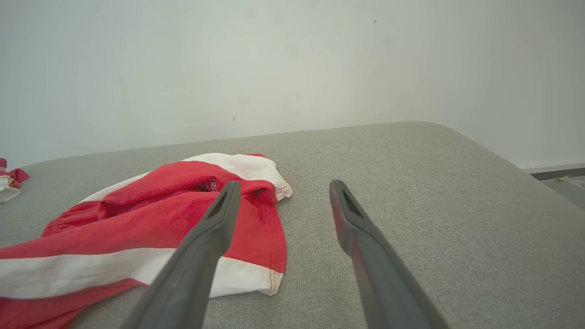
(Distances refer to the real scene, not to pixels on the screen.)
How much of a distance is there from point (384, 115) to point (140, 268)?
2.154ft

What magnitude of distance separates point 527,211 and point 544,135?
0.721 m

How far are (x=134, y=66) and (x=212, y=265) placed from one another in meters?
0.696

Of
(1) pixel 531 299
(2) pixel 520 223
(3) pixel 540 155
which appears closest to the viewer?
(1) pixel 531 299

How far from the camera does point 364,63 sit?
1.887ft

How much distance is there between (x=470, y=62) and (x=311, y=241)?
2.241 ft

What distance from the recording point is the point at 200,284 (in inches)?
2.64

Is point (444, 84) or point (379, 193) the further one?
point (444, 84)

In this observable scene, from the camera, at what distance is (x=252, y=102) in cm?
61.6

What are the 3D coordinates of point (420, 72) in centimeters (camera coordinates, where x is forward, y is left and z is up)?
(58.8, -34.0, 29.1)

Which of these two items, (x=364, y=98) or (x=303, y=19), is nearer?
(x=303, y=19)

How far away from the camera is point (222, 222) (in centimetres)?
8.7

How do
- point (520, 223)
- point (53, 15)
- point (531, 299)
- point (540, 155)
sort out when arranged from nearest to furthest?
point (531, 299)
point (520, 223)
point (53, 15)
point (540, 155)

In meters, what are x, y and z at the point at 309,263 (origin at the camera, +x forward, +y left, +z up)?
(0.212, -0.016, -0.077)

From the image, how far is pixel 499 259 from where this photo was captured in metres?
0.198

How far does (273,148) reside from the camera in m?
0.411

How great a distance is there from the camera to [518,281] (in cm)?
18.1

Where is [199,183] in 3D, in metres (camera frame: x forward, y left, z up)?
(0.240, 0.101, -0.001)

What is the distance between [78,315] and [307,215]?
0.234 meters

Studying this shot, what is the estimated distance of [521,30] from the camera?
53.4cm

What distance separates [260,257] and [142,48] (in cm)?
62.9

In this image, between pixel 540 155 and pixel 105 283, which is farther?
pixel 540 155

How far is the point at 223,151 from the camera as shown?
1.383 feet
